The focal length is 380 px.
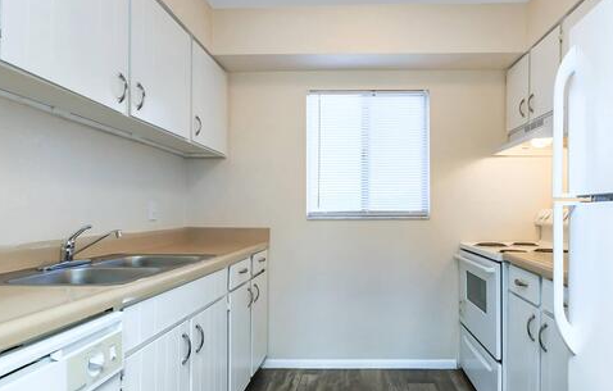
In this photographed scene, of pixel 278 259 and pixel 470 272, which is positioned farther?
pixel 278 259

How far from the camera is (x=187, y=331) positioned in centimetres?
151

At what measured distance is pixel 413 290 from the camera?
271 cm

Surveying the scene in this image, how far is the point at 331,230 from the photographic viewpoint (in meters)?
2.83

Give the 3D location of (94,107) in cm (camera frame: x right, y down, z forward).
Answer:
(-81, -33, 158)

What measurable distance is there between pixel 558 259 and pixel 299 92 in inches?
91.2

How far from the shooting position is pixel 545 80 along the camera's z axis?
208 cm

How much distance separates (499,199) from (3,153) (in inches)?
109

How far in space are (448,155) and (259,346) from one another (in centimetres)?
192

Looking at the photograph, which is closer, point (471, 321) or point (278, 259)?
point (471, 321)

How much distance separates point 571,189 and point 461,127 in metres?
1.97

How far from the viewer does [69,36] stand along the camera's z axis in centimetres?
135

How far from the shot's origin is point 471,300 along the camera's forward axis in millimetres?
2364

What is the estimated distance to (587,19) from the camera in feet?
2.88

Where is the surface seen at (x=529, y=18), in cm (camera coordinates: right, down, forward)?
(145, -115, 239)

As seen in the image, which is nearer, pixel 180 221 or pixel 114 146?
pixel 114 146

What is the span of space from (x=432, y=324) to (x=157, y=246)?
197 centimetres

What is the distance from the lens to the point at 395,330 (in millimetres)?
2710

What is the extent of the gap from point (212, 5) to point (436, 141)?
5.92ft

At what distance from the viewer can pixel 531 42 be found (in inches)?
92.0

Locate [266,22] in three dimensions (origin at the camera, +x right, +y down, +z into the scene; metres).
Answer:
(-0.26, -1.16, 2.67)
